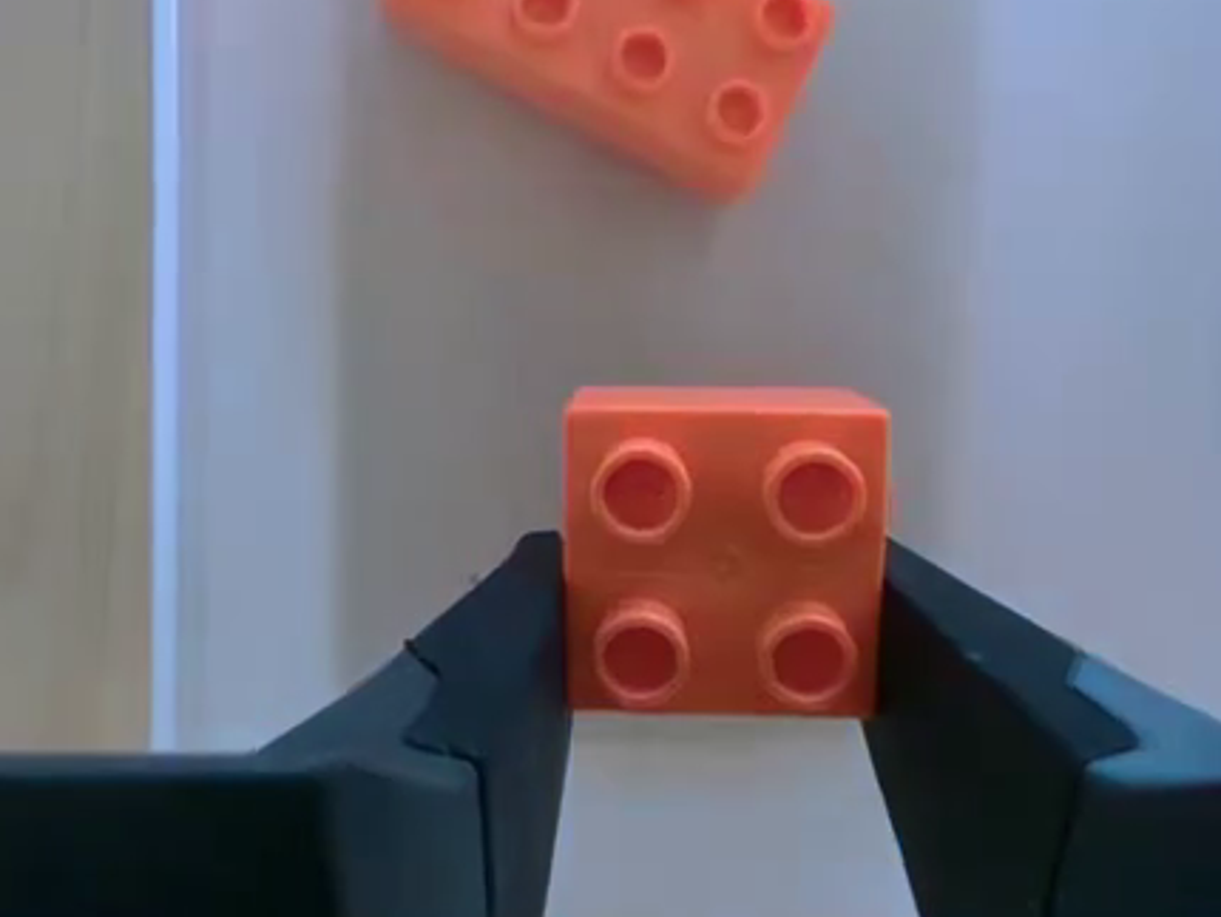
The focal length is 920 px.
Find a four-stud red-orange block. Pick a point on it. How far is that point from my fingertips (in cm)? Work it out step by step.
Where the fingertips would meet: pixel (711, 591), depth: about 11.0 cm
Four-stud red-orange block: pixel (725, 591), depth: about 9.2 cm
Ahead = object depth - fingertip depth = 9.2 - 11.0 = -1.8 cm
Right of the fingertips: about 0.0 cm
Down from the fingertips: about -0.3 cm
Total distance = sqrt(ahead^2 + right^2 + down^2) = sqrt((-1.8)^2 + 0.0^2 + (-0.3)^2) = 1.8 cm
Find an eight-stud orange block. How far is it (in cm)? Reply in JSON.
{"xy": [606, 38], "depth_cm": 13.9}
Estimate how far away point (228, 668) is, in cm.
15.3
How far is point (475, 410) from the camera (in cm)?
15.9
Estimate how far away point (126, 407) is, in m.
0.148
